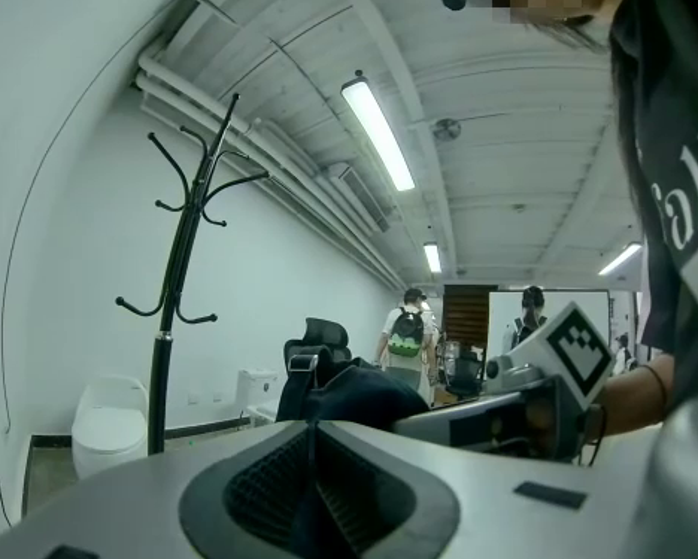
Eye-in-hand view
| can see the coat stand | Y |
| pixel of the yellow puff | yellow puff not found |
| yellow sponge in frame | N |
